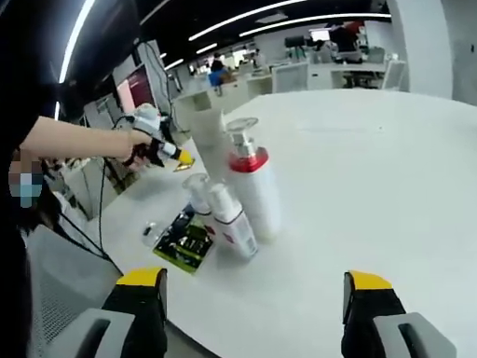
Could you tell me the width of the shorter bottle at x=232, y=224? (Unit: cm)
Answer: Approx. 3.5 cm
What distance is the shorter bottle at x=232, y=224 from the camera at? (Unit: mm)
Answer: Approx. 210 mm
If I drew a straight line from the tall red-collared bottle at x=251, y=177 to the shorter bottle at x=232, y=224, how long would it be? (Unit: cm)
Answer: Approx. 5.5 cm
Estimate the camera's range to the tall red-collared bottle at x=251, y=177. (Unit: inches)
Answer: Approx. 8.2 in
